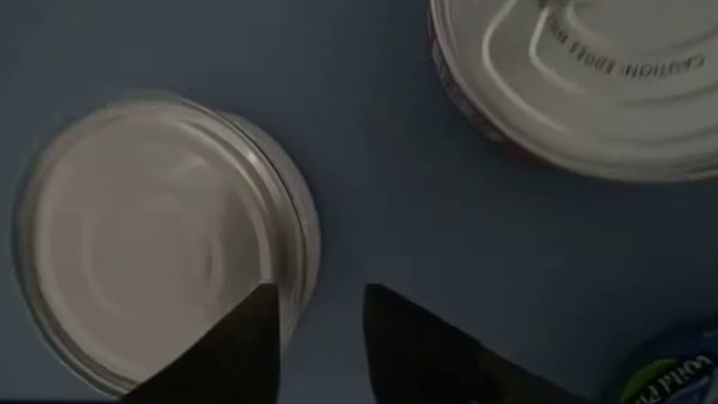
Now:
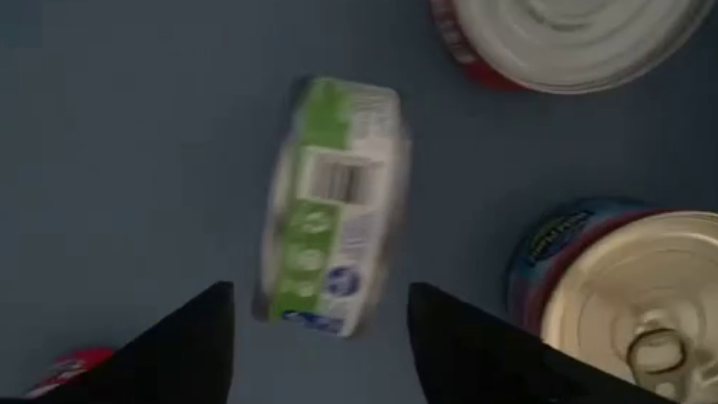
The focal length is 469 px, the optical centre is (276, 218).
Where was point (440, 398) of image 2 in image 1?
on the gripper
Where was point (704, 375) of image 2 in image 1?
out of view
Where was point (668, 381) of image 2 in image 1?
out of view
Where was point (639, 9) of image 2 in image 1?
out of view
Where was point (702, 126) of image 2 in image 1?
out of view
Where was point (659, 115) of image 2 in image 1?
out of view
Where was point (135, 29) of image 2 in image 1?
hidden
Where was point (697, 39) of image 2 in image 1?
out of view
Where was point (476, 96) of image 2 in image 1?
[526, 177]
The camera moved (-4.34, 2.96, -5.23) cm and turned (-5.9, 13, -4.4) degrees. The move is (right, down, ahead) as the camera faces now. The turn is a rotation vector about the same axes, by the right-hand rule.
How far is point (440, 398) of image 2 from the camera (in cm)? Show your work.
Same point in image 1: it moves with the camera, so can't triangulate
Estimated depth ≈ 8.6 cm
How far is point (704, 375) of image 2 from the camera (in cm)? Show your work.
Same point in image 1: out of view, so can't triangulate
Estimated depth ≈ 17.6 cm
